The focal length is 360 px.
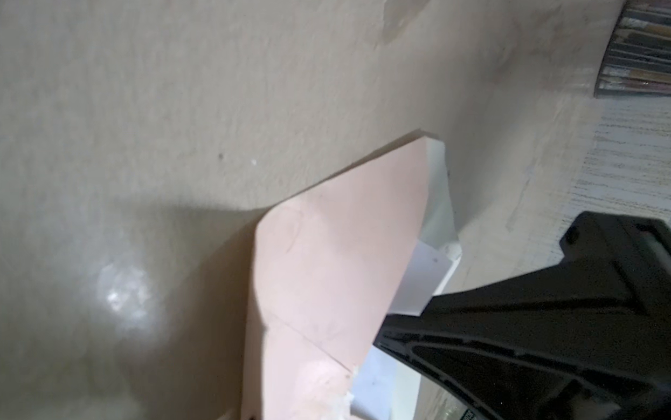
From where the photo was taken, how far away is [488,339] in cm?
13.3

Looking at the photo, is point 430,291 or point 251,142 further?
point 430,291

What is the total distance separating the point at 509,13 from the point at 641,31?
0.295 metres

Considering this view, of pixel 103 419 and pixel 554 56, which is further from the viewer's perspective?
pixel 554 56

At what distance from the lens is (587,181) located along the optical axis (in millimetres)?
627

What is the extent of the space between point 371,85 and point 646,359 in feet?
0.345

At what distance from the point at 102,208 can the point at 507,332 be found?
0.129 metres

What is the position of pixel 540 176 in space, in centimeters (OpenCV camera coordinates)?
(16.7, -2.4, 35.6)

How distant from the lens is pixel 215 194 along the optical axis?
7.3 centimetres

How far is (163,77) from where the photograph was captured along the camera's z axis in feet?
0.190

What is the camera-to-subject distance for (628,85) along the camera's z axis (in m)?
0.415

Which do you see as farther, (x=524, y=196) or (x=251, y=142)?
(x=524, y=196)

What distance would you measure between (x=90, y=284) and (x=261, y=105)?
47 millimetres

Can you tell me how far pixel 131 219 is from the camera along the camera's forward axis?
0.059m

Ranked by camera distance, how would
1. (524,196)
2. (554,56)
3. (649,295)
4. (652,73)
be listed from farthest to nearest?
(652,73) > (524,196) > (554,56) > (649,295)

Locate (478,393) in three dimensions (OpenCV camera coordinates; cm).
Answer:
(5.3, 6.7, 15.2)

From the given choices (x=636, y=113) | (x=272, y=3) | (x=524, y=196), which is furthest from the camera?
(x=636, y=113)

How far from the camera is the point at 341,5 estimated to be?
9.0cm

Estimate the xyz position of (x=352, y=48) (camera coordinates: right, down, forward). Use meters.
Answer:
(0.003, -0.038, 0.097)

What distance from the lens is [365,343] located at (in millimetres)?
137

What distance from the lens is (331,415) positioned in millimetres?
135

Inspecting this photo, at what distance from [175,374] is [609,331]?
12.8 centimetres

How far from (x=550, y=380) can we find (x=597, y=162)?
564mm
